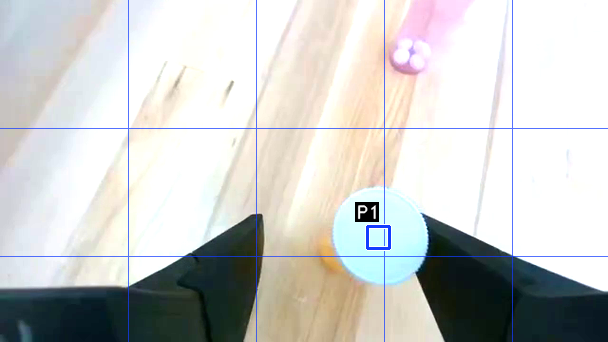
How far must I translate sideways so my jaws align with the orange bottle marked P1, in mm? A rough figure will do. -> right 9 millimeters
